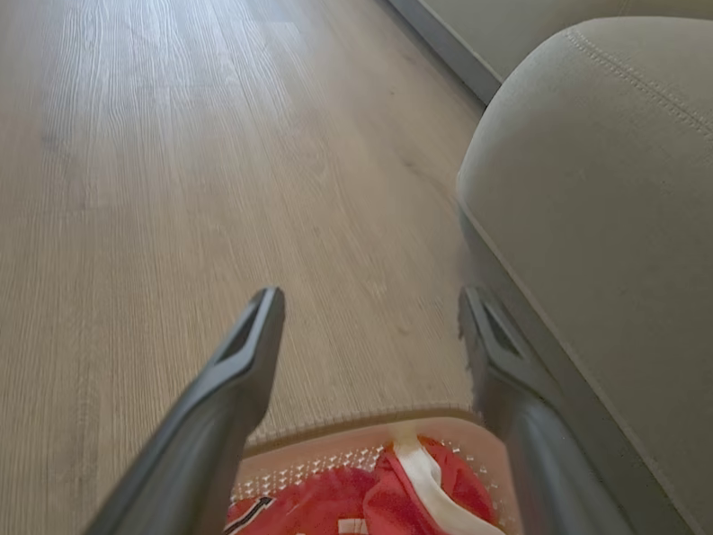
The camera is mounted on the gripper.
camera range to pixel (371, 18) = 45.5 inches
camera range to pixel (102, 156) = 26.1 inches
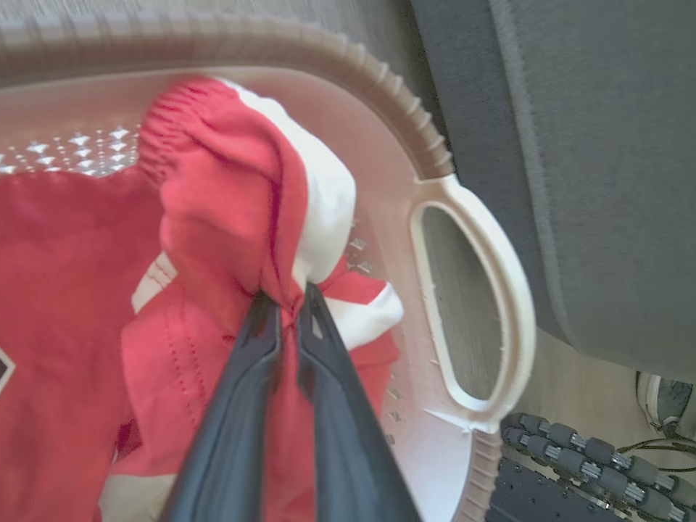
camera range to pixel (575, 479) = 14.6 inches
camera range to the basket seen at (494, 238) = 5.0 inches
